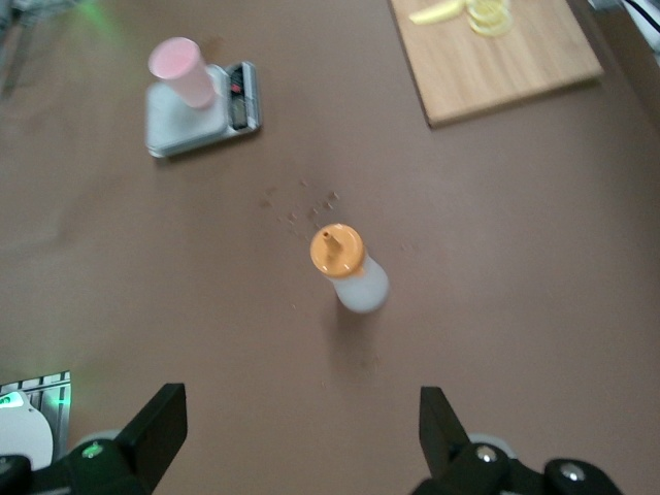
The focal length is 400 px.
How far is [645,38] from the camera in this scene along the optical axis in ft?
1.81

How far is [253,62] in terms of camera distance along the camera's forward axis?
724 mm

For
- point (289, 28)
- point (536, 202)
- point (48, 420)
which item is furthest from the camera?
point (289, 28)

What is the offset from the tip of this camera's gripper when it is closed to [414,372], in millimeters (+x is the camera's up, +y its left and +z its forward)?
(-93, -111, 328)

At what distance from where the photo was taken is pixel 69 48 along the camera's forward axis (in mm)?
865

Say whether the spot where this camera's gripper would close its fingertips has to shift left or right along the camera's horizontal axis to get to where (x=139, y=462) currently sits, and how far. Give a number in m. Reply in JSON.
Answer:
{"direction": "left", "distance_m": 0.045}

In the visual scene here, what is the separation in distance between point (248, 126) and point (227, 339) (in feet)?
1.12

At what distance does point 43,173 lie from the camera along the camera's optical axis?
2.484 ft

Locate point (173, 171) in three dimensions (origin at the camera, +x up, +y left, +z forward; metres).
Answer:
(0.134, 0.274, 0.686)

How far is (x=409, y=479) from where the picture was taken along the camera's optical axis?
0.46m

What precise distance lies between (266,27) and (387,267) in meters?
0.53

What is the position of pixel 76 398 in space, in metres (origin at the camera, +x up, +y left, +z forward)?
(-0.222, 0.380, 0.588)

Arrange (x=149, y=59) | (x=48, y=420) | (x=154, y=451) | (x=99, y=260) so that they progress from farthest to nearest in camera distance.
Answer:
(x=149, y=59)
(x=99, y=260)
(x=48, y=420)
(x=154, y=451)

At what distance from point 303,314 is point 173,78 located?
396mm

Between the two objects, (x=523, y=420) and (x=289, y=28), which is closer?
(x=523, y=420)

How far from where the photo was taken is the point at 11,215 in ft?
2.43

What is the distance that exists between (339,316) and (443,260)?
0.515ft

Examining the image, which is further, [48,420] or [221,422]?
[48,420]

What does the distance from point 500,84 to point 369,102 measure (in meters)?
0.20

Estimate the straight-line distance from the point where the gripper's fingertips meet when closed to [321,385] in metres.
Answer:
0.37

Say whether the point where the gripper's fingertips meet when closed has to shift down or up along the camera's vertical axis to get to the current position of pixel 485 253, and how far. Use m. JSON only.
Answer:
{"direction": "up", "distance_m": 0.055}

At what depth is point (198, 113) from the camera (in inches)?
26.18

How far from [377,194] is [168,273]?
345 millimetres

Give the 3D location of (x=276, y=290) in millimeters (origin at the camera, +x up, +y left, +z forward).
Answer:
(-58, 79, 570)

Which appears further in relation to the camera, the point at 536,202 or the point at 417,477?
the point at 536,202

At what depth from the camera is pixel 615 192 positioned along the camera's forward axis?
1.658ft

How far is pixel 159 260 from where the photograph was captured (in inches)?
24.94
